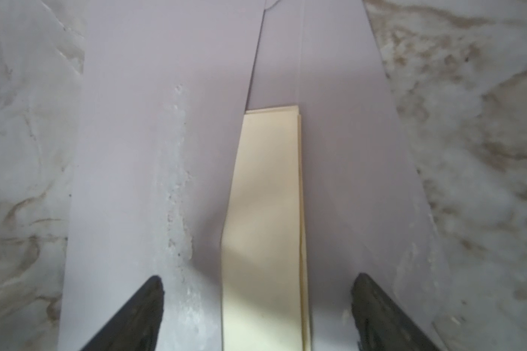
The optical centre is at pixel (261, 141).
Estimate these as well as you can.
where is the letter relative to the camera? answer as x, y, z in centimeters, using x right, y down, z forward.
0.2, 2.0, 10.6
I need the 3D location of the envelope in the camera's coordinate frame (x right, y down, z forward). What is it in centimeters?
-5.9, -3.0, 12.3
